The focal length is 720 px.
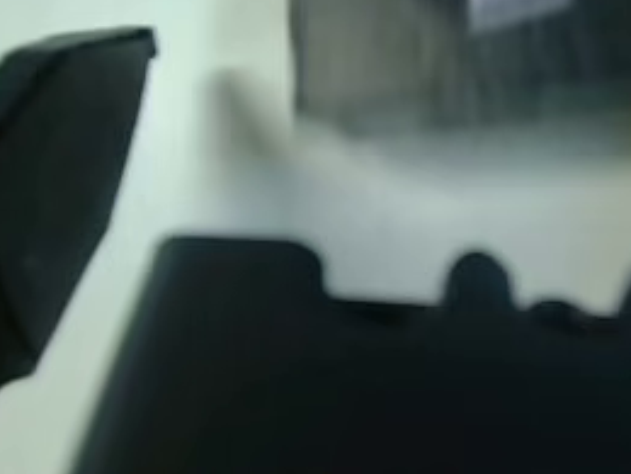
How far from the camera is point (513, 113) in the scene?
3.41 inches

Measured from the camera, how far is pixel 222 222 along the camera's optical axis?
116mm

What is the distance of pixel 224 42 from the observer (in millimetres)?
115

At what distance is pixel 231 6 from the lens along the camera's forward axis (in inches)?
4.49

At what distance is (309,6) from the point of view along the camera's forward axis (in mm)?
95

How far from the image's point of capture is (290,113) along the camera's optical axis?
112mm

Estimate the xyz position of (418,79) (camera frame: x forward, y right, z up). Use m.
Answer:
(0.090, 0.013, 0.020)

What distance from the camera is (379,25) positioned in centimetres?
9.1

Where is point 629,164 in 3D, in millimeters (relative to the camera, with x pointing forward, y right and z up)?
(97, 45, 10)

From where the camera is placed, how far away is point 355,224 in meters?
0.109

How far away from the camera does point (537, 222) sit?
10.2 cm
